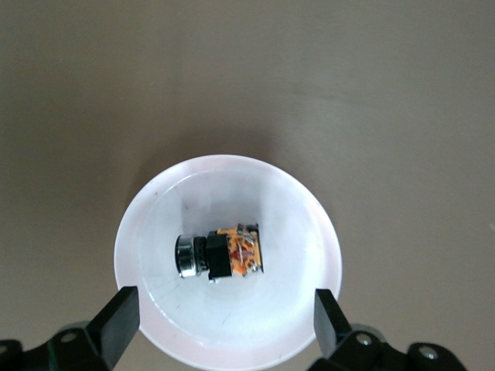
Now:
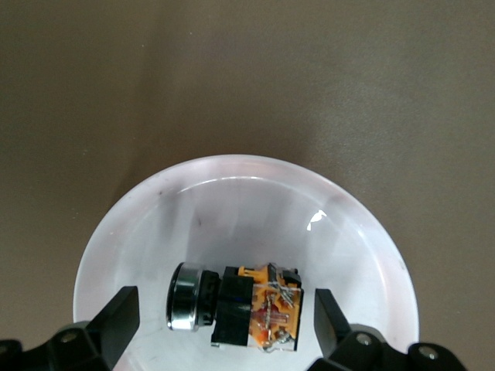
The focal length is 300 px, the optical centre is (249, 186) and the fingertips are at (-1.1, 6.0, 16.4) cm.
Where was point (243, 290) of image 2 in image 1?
[221, 242]
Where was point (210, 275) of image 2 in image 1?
[200, 238]
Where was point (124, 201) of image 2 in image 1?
[133, 204]
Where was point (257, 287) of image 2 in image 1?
[229, 237]
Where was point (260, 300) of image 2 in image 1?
[233, 245]
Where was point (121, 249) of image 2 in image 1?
[139, 238]
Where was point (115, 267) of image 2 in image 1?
[137, 250]
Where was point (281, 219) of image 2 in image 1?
[240, 193]
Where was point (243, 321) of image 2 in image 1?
[225, 261]
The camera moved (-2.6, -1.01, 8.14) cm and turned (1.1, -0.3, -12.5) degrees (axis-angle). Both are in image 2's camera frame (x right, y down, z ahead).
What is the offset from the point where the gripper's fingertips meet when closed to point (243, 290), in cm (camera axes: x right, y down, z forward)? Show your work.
Same point in image 1: (221, 242)
Lens distortion: small
Corrected for the turn = (221, 242) rotated by (-1.1, 0.3, 12.5) degrees = (210, 241)
Parallax in y = 241 - 290 = -49 px
Pixels from centre = 241 - 186 = 55 px
Depth = (focal length * move down - pixels from centre * move ahead) / parallax = (300 * (-1.01) - 55 * 8.14) / (-49) = (-303 - 447.7) / (-49) = -750.7 / (-49) = 15.3 cm
Right of the camera = (x - centre x) * depth / focal length = (243 - 249) * 15.3 / 300 = -0.3 cm
Down from the camera = (y - centre y) * depth / focal length = (290 - 186) * 15.3 / 300 = 5.3 cm
Offset = (right, down, depth) - fingertips = (-0.3, 5.3, 15.3) - (-1.1, 6.0, 16.4) = (0.8, -0.7, -1.1) cm
Is that point where the fingertips would close? yes
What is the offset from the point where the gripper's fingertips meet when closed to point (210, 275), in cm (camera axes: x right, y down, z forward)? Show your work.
Same point in image 1: (200, 238)
Lens distortion: small
Corrected for the turn = (200, 238) rotated by (-1.1, 0.3, 12.5) degrees = (191, 232)
Parallax in y = 232 - 275 = -43 px
Pixels from centre = 232 - 186 = 46 px
Depth = (focal length * move down - pixels from centre * move ahead) / parallax = (300 * (-1.01) - 46 * 8.14) / (-43) = (-303 - 374.44) / (-43) = -677.44 / (-43) = 15.8 cm
Right of the camera = (x - centre x) * depth / focal length = (210 - 249) * 15.8 / 300 = -2.1 cm
Down from the camera = (y - centre y) * depth / focal length = (275 - 186) * 15.8 / 300 = 4.7 cm
Offset = (right, down, depth) - fingertips = (-2.1, 4.7, 15.8) - (-1.1, 6.0, 16.4) = (-1.0, -1.3, -0.6) cm
Is that point where the fingertips would close? maybe
